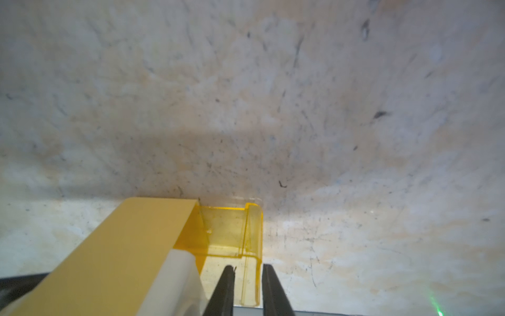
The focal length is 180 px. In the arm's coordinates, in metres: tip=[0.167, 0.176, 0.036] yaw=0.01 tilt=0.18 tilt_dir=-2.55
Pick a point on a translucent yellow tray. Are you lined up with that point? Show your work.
Translucent yellow tray: at (221, 235)
Spot straight below the gripper: (254, 239)
Gap right in the picture ≈ -0.022 m
Gap up in the picture ≈ -0.006 m, ignoring height (the point only appears above the landing spot because of the viewpoint)
Picture right, in the arm's axes = (cos(yaw), sin(yaw)) = (cos(0.01), sin(0.01)) = (1.000, 0.010)
Picture up, in the arm's axes = (-sin(yaw), cos(yaw)) = (-0.010, 1.000)
Move = gap right × picture right + gap up × picture up = -0.022 × (1.000, 0.010) + (-0.006) × (-0.010, 1.000) = (-0.022, -0.006) m
Goal = tip + move = (0.167, 0.176) + (-0.022, -0.006) = (0.145, 0.170) m
Distance to move = √((-0.022)² + (-0.006)²) = 0.023 m
Lined up (within 0.02 m)? 0.023 ≥ 0.02, so no
